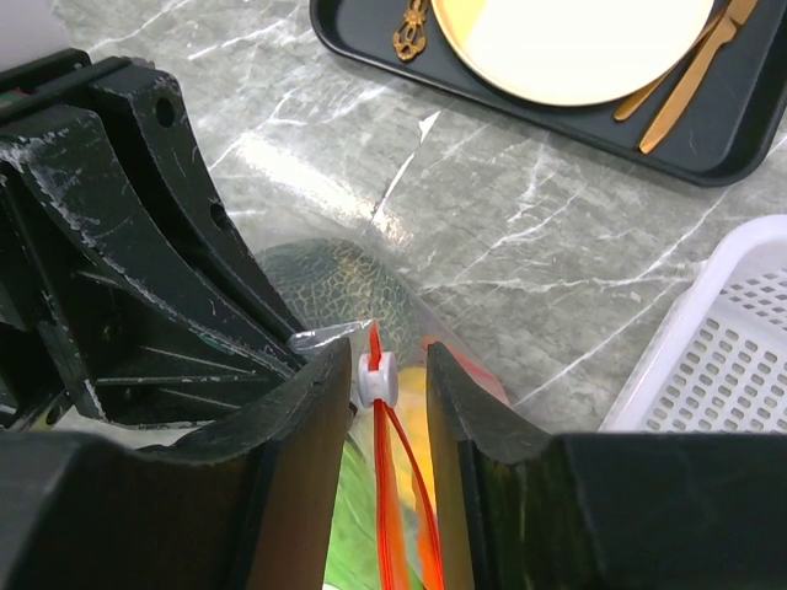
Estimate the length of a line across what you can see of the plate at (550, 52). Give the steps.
True size: about 16.3 cm
Opposite edges: (456, 53), (684, 53)
Size in the image = 684 - 456 = 228 px
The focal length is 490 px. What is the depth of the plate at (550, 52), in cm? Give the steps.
Depth = focal length * true size / size in the image = 490 * 16.3 / 228 = 35.0 cm
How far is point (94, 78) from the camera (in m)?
0.118
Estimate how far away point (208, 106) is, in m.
0.380
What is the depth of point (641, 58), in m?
0.348
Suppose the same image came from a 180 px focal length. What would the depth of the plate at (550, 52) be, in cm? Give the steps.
Depth = focal length * true size / size in the image = 180 * 16.3 / 228 = 12.9 cm
